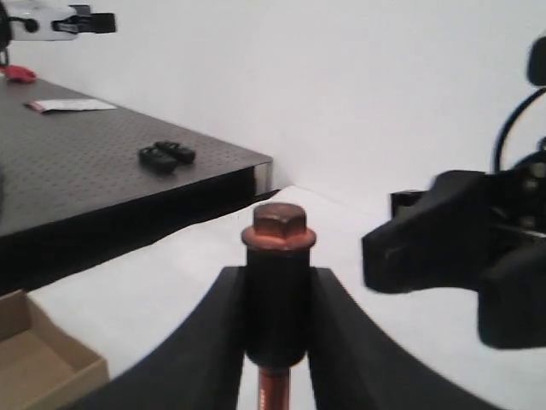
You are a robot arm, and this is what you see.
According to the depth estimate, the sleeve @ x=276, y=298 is 4in from the camera.
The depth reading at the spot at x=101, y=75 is 43in.
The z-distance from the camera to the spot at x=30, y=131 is 33in.
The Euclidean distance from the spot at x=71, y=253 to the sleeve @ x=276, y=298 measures 21in.
